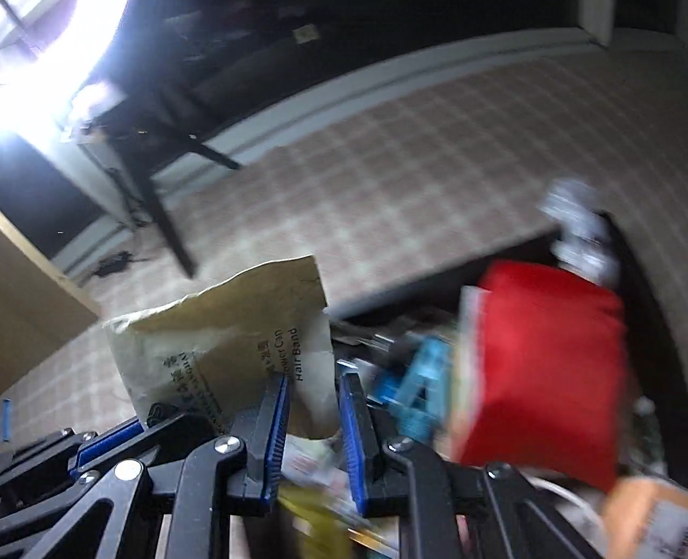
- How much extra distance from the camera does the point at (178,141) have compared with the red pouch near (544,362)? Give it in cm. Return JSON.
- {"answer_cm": 21.7}
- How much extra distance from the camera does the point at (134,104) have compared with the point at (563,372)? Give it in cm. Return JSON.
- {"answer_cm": 11.4}
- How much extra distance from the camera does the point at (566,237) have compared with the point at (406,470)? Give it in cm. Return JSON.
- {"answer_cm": 11.5}
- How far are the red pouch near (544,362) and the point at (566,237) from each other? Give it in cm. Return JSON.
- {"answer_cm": 10.2}
